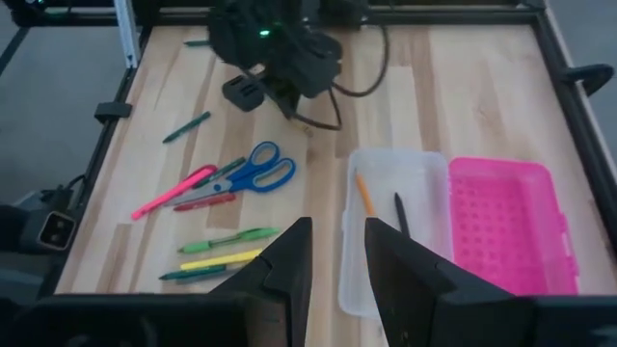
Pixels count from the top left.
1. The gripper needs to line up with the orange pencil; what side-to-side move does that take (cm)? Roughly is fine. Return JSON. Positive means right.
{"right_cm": 6}
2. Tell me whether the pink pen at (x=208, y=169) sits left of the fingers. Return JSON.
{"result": true}
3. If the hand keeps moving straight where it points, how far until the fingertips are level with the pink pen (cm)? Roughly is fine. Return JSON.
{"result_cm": 34}
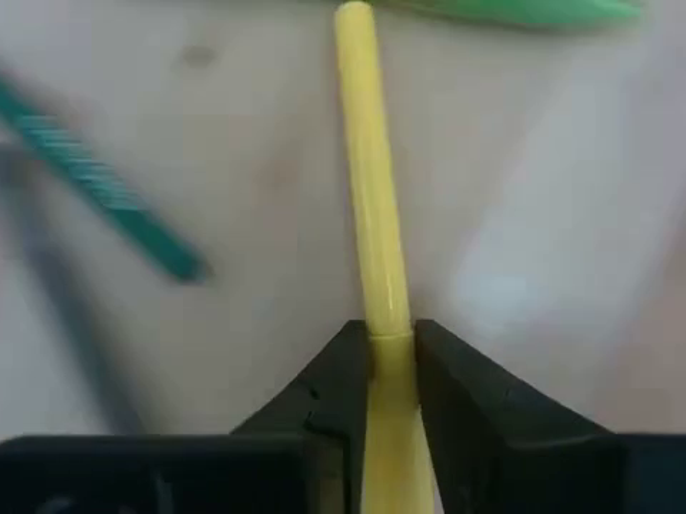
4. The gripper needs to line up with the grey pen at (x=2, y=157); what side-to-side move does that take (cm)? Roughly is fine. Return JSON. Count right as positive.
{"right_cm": -9}
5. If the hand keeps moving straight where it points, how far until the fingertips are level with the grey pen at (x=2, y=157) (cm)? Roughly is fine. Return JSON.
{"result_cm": 1}
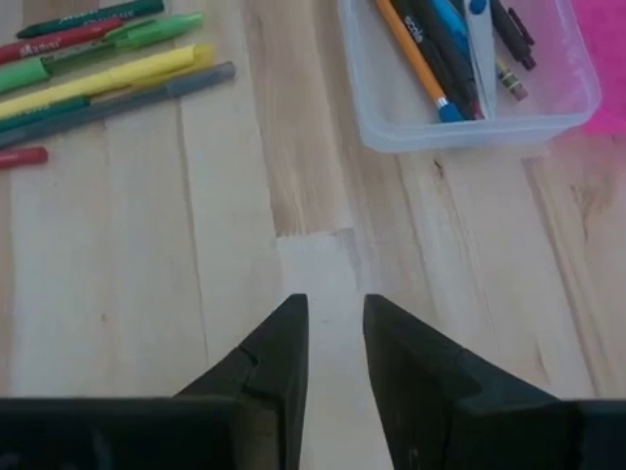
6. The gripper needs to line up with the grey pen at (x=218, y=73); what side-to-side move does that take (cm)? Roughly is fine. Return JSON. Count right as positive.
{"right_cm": -6}
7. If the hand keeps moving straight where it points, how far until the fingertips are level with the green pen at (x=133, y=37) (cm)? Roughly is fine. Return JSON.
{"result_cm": 18}
